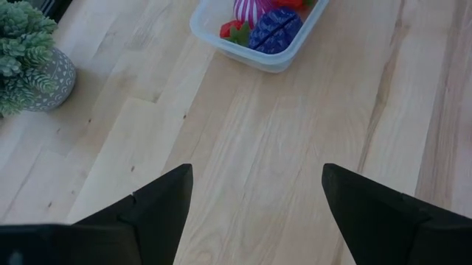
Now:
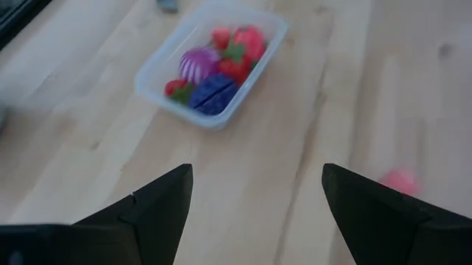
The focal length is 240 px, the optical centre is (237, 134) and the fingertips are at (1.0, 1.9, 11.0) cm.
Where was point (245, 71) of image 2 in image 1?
[310, 1]
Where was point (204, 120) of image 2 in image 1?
[265, 60]
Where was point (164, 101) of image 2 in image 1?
[221, 43]
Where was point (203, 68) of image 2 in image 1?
[261, 3]
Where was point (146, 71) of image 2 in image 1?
[201, 11]
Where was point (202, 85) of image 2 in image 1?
[261, 22]
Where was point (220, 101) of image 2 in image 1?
[283, 37]
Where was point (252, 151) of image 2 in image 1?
[319, 93]
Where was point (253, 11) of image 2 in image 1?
out of view
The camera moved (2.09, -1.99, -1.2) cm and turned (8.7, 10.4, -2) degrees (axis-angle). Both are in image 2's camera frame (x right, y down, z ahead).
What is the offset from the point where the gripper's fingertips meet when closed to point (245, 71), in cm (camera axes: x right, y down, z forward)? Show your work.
In image 1: (310, 1)
Lens distortion: small
With the camera's turn undone = (310, 1) rotated by (-8.7, -10.4, 2) degrees = (265, 51)
Parallax in x = 265 - 245 = 20 px
Pixels from centre = 265 - 237 = 28 px
Depth = (focal length · move right - pixels from centre · move ahead) / parallax = (240 · 2.09 - 28 · (-1.2)) / 20 = (501.6 - (-33.6)) / 20 = 535.2 / 20 = 26.8 cm
Right of the camera = (x - centre x) · depth / focal length = (245 - 237) · 26.8 / 240 = 0.9 cm
Down from the camera = (y - centre y) · depth / focal length = (71 - 134) · 26.8 / 240 = -7.0 cm
From the fingertips = (right, down, depth) - fingertips = (0.9, -7.0, 26.8) - (1.0, 1.9, 11.0) = (-0.1, -8.9, 15.8) cm
Between the fingers? no
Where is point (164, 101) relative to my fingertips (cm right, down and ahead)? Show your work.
In image 1: (221, 43)
Lens distortion: small
With the camera's turn undone = (221, 43) rotated by (-8.7, -10.4, 2) degrees = (180, 80)
Parallax in y = 80 - 101 = -21 px
Pixels from centre = 80 - 134 = -54 px
Depth = (focal length · move down - pixels from centre · move ahead) / parallax = (240 · (-1.99) - (-54) · (-1.2)) / (-21) = (-477.6 - 64.8) / (-21) = -542.4 / (-21) = 25.8 cm
Right of the camera = (x - centre x) · depth / focal length = (164 - 237) · 25.8 / 240 = -7.8 cm
Down from the camera = (y - centre y) · depth / focal length = (101 - 134) · 25.8 / 240 = -3.5 cm
From the fingertips = (right, down, depth) - fingertips = (-7.8, -3.5, 25.8) - (1.0, 1.9, 11.0) = (-8.8, -5.4, 14.8) cm
Between the fingers? no
